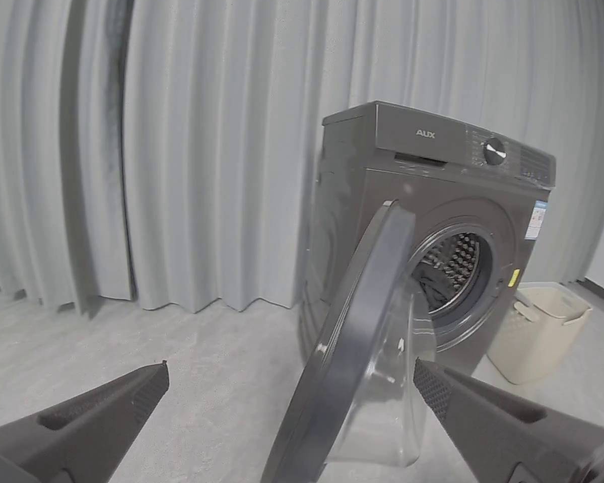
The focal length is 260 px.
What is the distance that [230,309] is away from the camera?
1.164 m

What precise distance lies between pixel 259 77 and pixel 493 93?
3.633ft

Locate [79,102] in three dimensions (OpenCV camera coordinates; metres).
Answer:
(-0.792, -0.499, 0.671)

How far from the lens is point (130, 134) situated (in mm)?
753

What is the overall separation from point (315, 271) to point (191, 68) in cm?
79.7

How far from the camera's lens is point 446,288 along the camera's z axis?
2.445 feet

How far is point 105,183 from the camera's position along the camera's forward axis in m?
0.804

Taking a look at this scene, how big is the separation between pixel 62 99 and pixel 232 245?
825 mm

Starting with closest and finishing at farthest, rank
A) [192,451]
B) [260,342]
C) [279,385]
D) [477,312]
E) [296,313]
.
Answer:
[192,451]
[477,312]
[279,385]
[260,342]
[296,313]

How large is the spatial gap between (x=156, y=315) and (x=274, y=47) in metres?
1.192

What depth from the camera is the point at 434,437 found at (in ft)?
2.124

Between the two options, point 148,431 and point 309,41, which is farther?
point 309,41

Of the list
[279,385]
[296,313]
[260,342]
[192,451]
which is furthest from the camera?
[296,313]

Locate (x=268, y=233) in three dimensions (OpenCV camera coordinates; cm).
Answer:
(-14.1, -3.4, 108.3)

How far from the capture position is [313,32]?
0.765 m

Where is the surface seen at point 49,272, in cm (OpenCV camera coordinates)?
(-98.3, 13.1, 75.2)

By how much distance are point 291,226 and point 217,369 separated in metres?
0.606

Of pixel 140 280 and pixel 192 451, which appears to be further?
pixel 140 280

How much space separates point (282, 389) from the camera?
798 millimetres

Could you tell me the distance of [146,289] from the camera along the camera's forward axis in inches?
38.98

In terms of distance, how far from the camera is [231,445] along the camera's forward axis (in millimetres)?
585

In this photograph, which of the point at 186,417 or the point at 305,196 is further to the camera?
the point at 305,196

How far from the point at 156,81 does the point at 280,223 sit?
717mm
